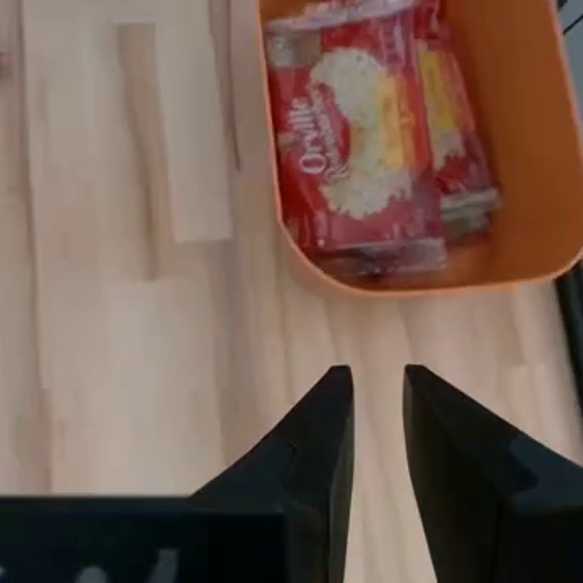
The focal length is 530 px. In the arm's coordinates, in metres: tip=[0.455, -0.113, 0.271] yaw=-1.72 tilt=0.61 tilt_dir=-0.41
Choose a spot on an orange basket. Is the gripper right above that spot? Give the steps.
Orange basket: at (507, 39)
Where the gripper would land: (279, 407)
Error right in the image ≈ 0.144 m
Error up in the image ≈ 0.248 m
Image right, in the arm's axes = (cos(yaw), sin(yaw)) = (cos(-1.72), sin(-1.72)) = (-0.149, -0.989)
Image up, in the arm's axes = (-sin(yaw), cos(yaw)) = (0.989, -0.149)
Move = error right × image right + error up × image up = 0.144 × (-0.149, -0.989) + 0.248 × (0.989, -0.149) = (0.224, -0.179) m
Goal = tip + move = (0.455, -0.113) + (0.224, -0.179) = (0.679, -0.292) m
Distance to move = √(0.224² + (-0.179)²) = 0.287 m
Lined up (within 0.02 m)? 0.287 ≥ 0.02, so no
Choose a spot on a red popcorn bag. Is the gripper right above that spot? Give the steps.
Red popcorn bag: at (360, 195)
Where the gripper would land: (279, 407)
Error right in the image ≈ 0.044 m
Error up in the image ≈ 0.135 m
Image right, in the arm's axes = (cos(yaw), sin(yaw)) = (cos(-1.72), sin(-1.72)) = (-0.149, -0.989)
Image up, in the arm's axes = (-sin(yaw), cos(yaw)) = (0.989, -0.149)
Move = error right × image right + error up × image up = 0.044 × (-0.149, -0.989) + 0.135 × (0.989, -0.149) = (0.127, -0.064) m
Goal = tip + move = (0.455, -0.113) + (0.127, -0.064) = (0.582, -0.177) m
Distance to move = √(0.127² + (-0.064)²) = 0.142 m
Lined up (within 0.02 m)? 0.142 ≥ 0.02, so no
